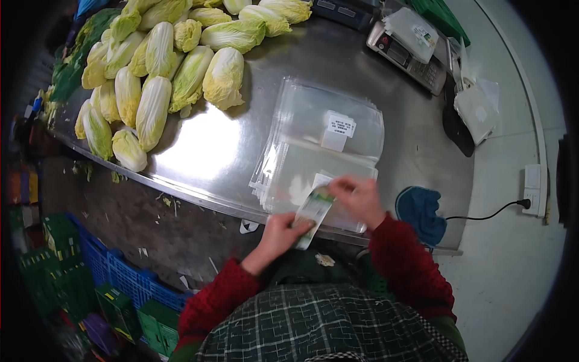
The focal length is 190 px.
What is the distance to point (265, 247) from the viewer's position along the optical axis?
1.082 ft

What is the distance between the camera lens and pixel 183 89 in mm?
373

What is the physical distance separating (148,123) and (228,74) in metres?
0.232

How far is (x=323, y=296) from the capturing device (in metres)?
0.229

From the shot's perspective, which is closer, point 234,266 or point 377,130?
point 234,266

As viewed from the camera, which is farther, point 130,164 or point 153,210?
point 153,210

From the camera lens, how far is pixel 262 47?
18.69 inches

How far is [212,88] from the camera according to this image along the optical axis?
0.345 metres

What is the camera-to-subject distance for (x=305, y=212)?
365 mm

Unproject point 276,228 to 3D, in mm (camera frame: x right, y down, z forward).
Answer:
(-23, 89, 340)

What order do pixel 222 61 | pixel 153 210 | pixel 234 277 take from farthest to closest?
1. pixel 153 210
2. pixel 222 61
3. pixel 234 277

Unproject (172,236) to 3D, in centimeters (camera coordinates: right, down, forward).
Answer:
(-86.6, 41.1, 114.8)

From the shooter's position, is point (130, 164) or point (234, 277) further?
point (130, 164)

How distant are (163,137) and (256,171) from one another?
0.292 m

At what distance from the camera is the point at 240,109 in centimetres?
45.1

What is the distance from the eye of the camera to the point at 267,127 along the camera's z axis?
457 mm

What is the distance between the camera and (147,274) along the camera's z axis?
1.049 m

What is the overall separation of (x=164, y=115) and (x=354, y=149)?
1.659ft

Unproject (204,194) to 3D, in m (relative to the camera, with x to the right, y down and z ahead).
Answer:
(-0.213, 0.033, 0.432)

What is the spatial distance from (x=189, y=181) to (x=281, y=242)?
290 mm

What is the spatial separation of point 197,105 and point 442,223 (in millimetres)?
873

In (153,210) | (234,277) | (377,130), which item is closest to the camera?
(234,277)

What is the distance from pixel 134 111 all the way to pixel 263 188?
0.450 metres
